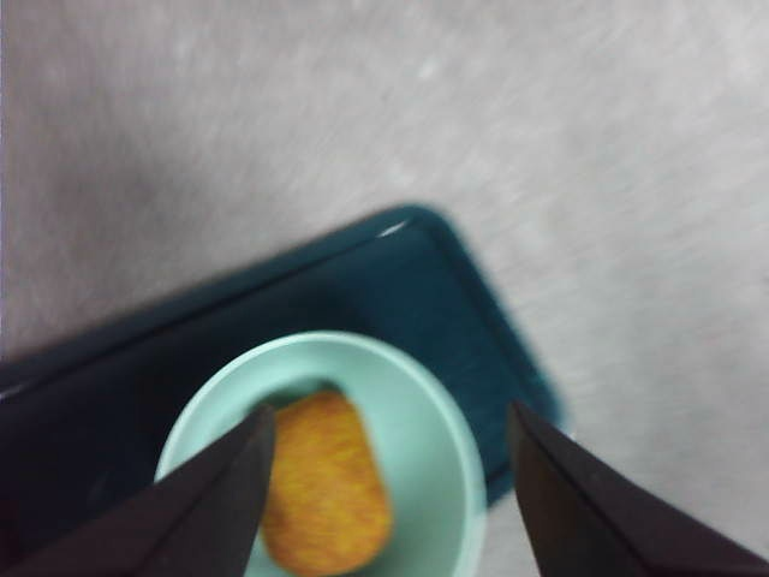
The side offset from the fingertips to the bowl at pixel [448, 424] works out to 0.022 m to the right.
For the jaws to point directly at the yellow-brown fruit at pixel [325, 481], the camera frame direction is down.
The sideways correction needed to align the end effector with the yellow-brown fruit at pixel [325, 481] is 0.028 m to the left.
The separation between the fingertips and the plate at pixel [455, 289] measures 0.196 m.
Along the gripper's pointing direction, the bowl at pixel [448, 424] lies ahead of the fingertips by 0.092 m.
